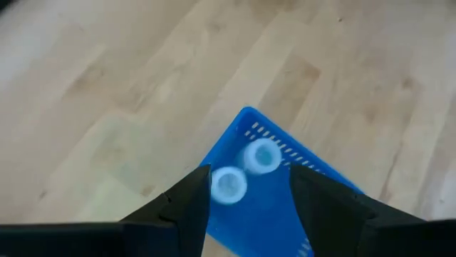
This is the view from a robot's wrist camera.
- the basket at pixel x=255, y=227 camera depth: 0.248 meters
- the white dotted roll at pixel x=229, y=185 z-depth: 0.196 meters
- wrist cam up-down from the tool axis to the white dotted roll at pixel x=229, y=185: 0.055 meters down
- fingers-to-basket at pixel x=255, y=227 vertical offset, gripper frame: 0.127 meters down
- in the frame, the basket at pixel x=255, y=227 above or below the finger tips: below
